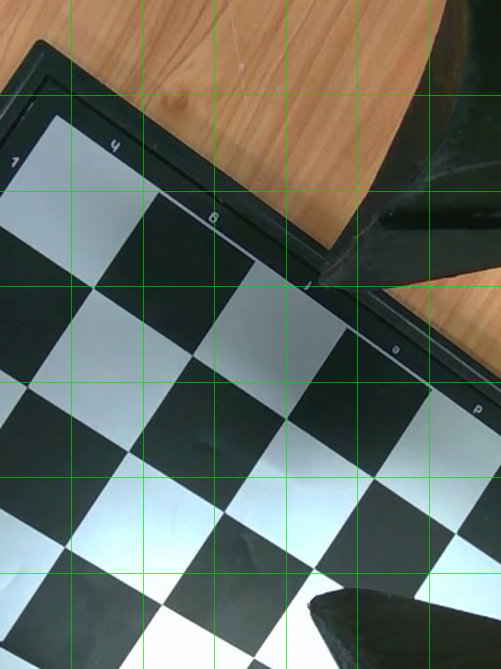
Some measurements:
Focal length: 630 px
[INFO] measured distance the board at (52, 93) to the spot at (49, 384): 8 cm.
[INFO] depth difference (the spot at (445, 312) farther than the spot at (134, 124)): 3 cm.
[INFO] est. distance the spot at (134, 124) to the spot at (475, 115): 15 cm.
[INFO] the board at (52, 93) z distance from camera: 19 cm.
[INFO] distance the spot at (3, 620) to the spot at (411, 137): 18 cm.
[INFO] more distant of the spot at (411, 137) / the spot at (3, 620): The spot at (3, 620).
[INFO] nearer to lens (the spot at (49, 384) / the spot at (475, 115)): The spot at (475, 115).
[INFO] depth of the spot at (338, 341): 20 cm.
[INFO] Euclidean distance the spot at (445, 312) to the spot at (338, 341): 5 cm.
